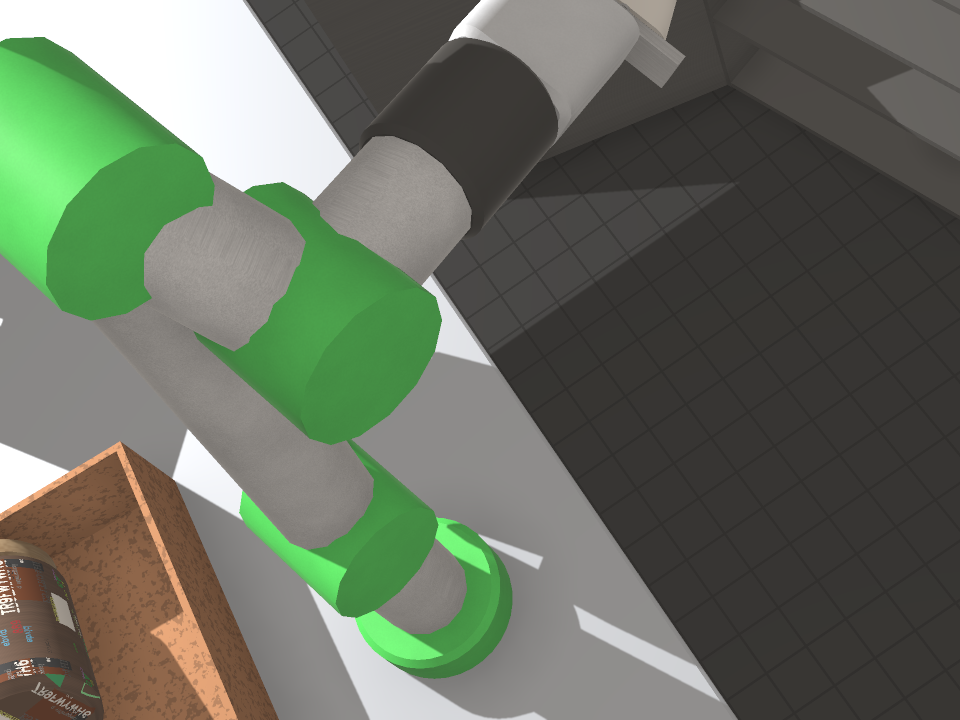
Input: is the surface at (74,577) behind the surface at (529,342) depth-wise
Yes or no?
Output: no
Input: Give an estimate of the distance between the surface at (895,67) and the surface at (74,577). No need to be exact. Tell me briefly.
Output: distance from the surface at (895,67) to the surface at (74,577) is roughly 1.1 m
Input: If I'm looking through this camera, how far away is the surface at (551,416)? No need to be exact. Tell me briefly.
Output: Looking through the camera, the surface at (551,416) is about 1.9 m away.
